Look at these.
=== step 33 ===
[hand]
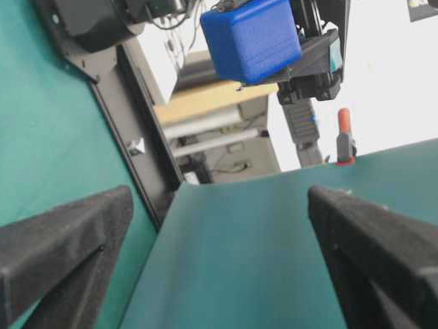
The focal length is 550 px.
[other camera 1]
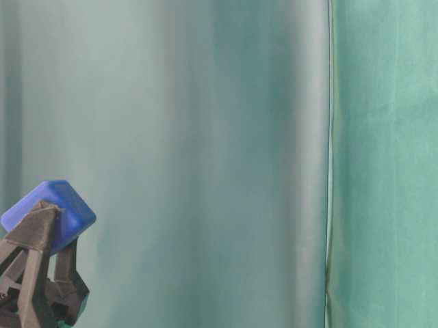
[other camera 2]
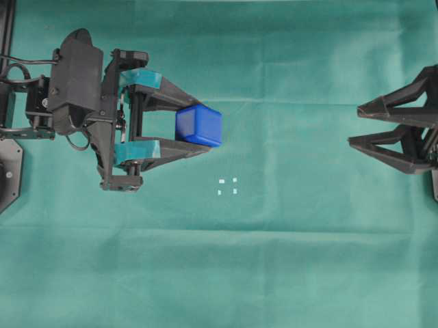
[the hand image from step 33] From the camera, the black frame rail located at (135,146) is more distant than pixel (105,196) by 688 millimetres.
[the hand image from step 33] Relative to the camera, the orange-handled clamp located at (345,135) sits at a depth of 927 millimetres.
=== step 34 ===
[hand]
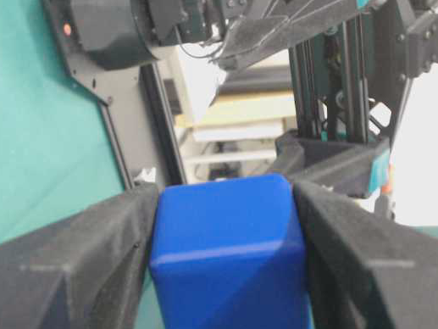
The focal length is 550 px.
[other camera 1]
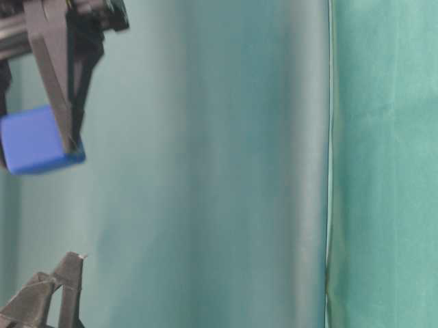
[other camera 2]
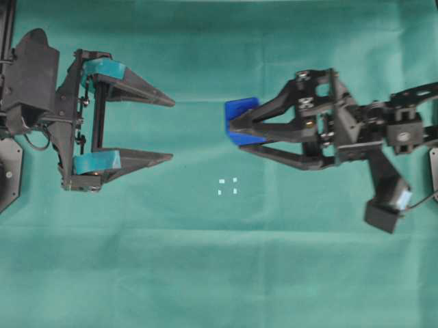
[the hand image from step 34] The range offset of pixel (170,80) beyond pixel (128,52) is 335 millimetres.
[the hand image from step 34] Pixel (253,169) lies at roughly 2240 millimetres from the camera.
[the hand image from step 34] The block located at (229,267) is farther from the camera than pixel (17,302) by 53 millimetres.
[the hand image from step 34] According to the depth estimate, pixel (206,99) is 1049 millimetres from the camera.
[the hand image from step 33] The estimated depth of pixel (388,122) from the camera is 2452 millimetres.
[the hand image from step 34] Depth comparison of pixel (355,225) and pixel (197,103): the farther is pixel (197,103).
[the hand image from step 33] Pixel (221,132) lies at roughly 2278 millimetres from the camera.
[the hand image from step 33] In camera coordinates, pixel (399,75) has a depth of 2363 millimetres.
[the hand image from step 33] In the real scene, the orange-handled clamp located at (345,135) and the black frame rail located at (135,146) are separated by 353 millimetres, point to point.
